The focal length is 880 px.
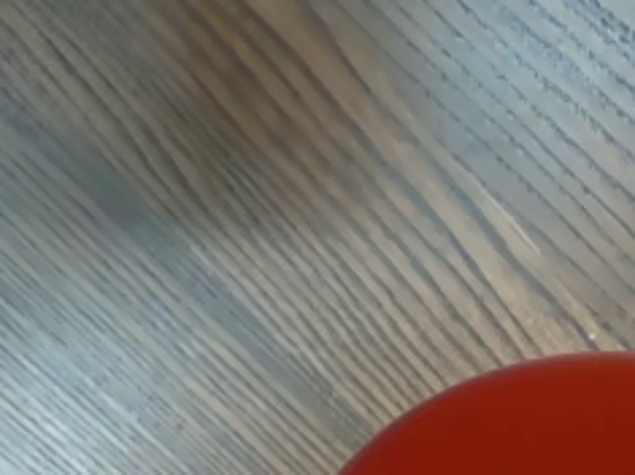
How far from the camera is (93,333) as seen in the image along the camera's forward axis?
0.26 meters

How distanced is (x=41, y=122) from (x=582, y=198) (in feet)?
0.48

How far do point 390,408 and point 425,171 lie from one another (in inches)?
2.93

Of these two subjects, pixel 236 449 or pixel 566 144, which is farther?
pixel 236 449

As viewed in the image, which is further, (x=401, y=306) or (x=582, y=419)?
(x=401, y=306)

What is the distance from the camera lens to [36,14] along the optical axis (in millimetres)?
225

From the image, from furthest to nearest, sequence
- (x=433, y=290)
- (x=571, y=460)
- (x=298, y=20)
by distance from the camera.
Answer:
(x=433, y=290)
(x=298, y=20)
(x=571, y=460)

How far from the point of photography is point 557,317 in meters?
0.26

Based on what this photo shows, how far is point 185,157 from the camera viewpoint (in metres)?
0.24

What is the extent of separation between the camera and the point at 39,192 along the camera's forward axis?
0.24 m

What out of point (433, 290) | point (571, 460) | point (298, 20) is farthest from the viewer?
point (433, 290)

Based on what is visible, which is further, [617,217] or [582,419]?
[617,217]

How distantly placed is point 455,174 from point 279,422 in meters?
0.09

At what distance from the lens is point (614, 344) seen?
25.8 cm

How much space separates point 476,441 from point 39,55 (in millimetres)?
182

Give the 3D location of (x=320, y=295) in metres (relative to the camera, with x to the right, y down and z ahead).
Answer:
(0.001, 0.017, 0.252)

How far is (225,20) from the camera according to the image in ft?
0.74

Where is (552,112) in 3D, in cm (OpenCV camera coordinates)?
(6.2, -3.3, 23.4)

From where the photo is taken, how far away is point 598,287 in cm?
25.2

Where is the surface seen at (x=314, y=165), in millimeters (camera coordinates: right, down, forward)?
(-1, -19, 239)

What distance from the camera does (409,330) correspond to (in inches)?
10.06

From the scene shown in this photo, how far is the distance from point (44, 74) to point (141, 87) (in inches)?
1.00

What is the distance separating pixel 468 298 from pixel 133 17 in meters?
0.12
